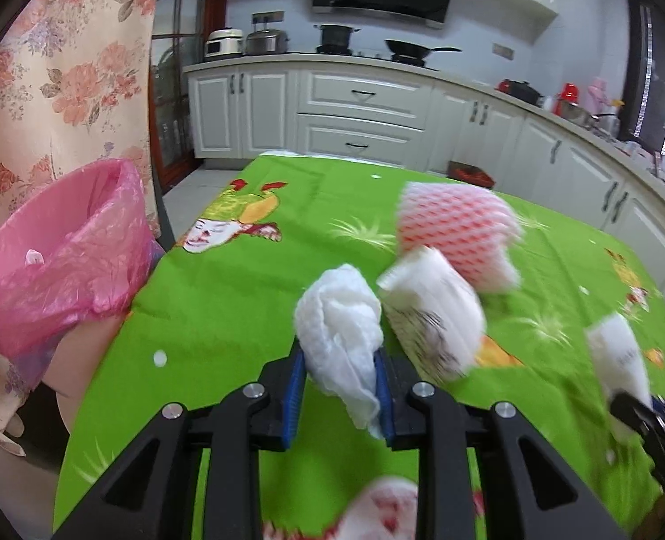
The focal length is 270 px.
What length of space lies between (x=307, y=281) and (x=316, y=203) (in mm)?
114

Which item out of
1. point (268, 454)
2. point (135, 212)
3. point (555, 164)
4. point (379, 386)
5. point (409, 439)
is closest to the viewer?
point (409, 439)

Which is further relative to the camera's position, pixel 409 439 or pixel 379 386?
pixel 379 386

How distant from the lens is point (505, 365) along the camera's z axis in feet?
0.519

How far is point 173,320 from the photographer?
16.9 cm

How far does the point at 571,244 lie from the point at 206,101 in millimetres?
1913

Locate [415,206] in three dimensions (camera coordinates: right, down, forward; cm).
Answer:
(5.7, -4.4, 18.0)

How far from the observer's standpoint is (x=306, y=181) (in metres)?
0.324

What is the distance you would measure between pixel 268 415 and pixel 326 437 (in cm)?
7.3

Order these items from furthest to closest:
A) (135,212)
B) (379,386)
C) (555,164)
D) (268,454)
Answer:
(555,164), (135,212), (268,454), (379,386)

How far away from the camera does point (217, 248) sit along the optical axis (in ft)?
0.741

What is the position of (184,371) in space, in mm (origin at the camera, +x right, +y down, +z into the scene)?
(-92, 63, 144)

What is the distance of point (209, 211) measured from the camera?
0.270 m

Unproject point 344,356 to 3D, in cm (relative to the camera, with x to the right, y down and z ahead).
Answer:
(0.4, 2.9, 9.0)

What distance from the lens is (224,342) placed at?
0.533 ft

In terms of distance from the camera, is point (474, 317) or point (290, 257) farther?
point (290, 257)

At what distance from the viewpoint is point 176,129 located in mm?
1596

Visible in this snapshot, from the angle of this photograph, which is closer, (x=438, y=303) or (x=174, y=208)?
(x=438, y=303)

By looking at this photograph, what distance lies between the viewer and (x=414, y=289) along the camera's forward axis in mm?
139

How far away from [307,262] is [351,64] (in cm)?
146.5

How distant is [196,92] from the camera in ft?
4.397

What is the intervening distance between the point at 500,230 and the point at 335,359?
0.149m

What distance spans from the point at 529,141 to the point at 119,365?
5.789 feet
